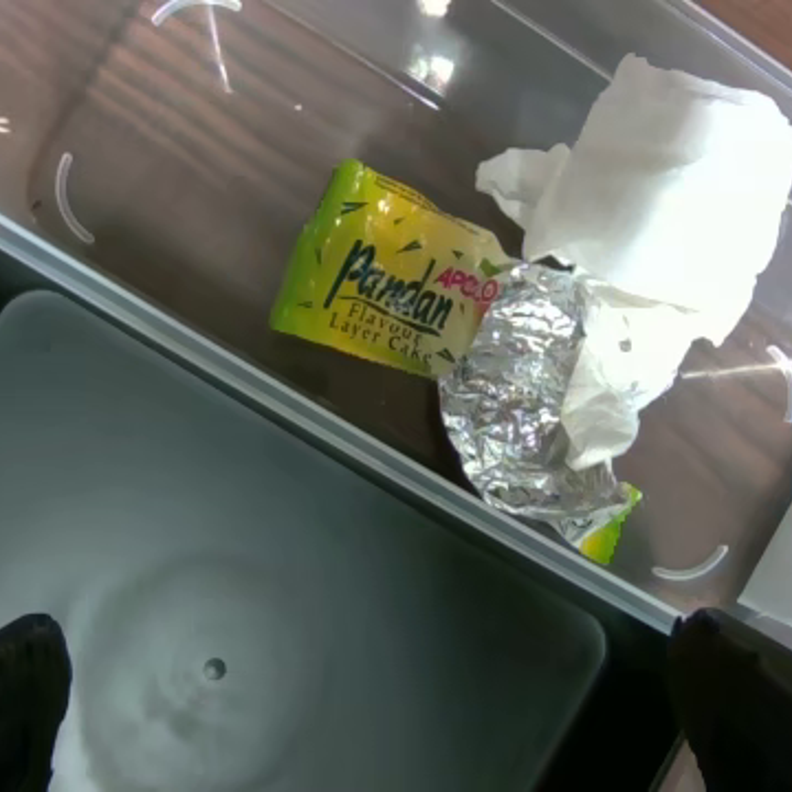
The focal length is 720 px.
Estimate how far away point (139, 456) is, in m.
0.240
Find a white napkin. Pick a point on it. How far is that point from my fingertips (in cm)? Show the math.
Where the fingertips would meet: at (365, 650), depth ≈ 9.5 cm
White napkin: at (654, 207), depth ≈ 20.0 cm
Forward = object depth - fingertip depth = 20.0 - 9.5 = 10.5 cm
Right of the fingertips ≈ 8.0 cm
Down from the fingertips ≈ -8.7 cm
Total distance = sqrt(forward^2 + right^2 + down^2) = sqrt(10.5^2 + 8.0^2 + (-8.7)^2) = 15.8 cm
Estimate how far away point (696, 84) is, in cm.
17.3
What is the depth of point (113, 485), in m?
0.239
